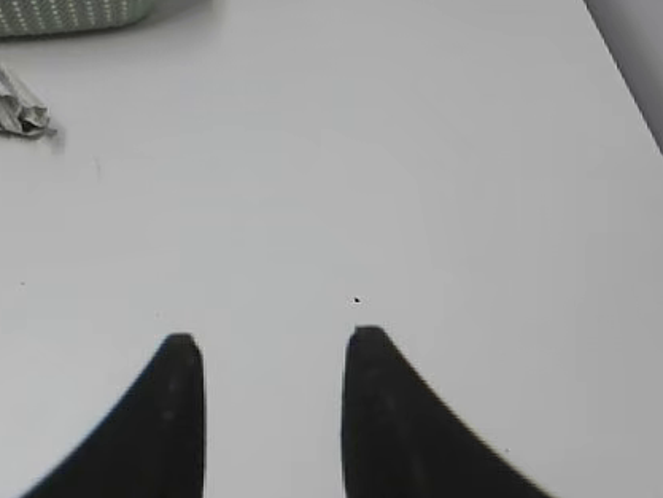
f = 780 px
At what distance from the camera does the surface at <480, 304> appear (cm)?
Roughly 39.0 centimetres.
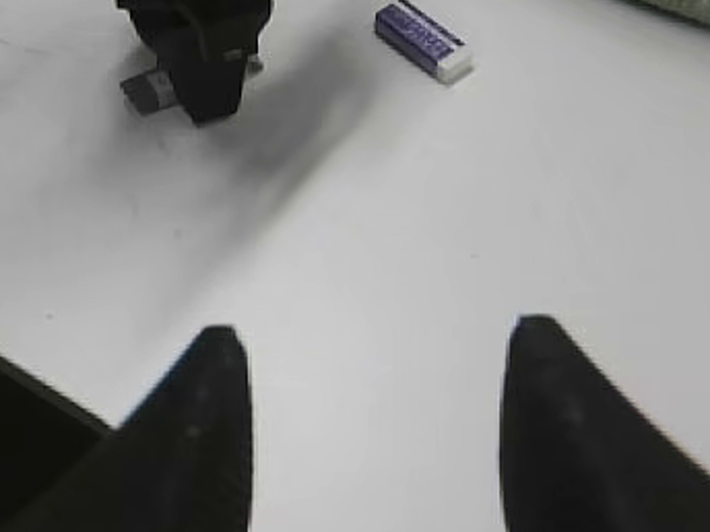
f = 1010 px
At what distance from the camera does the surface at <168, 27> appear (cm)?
Roughly 39.4 centimetres.
